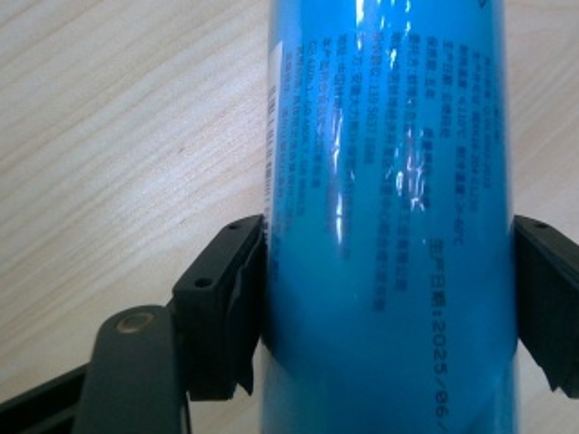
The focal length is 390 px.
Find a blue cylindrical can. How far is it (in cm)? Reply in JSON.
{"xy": [391, 330], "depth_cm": 6.8}
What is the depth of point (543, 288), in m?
0.079
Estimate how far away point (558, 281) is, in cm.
7.4
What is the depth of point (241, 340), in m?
0.077
